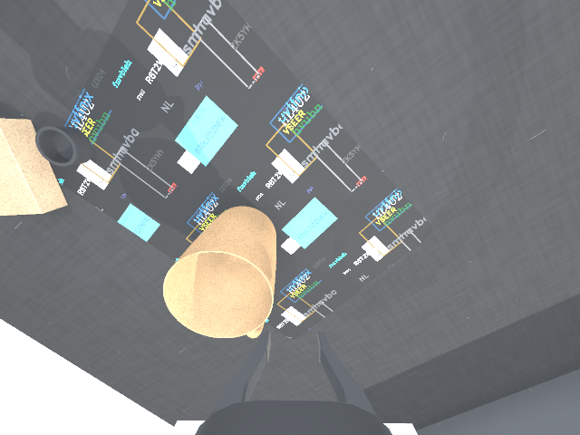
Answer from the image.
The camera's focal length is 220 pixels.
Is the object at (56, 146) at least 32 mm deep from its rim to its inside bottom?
No
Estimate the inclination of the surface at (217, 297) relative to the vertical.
Roughly 1°
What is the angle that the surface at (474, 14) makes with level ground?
Roughly 0°
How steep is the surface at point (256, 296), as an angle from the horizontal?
Roughly 89°
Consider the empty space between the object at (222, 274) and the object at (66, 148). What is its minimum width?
Roughly 146 mm
